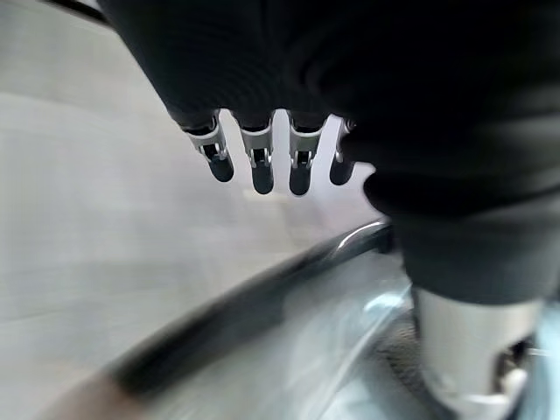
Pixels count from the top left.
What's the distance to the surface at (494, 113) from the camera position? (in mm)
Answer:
63
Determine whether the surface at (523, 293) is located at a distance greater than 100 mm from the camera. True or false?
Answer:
False.
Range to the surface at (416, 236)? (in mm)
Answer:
77
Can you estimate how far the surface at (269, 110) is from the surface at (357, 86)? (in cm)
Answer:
3.3
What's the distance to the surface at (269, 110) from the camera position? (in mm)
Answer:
88
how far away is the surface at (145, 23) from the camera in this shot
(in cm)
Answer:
6.5
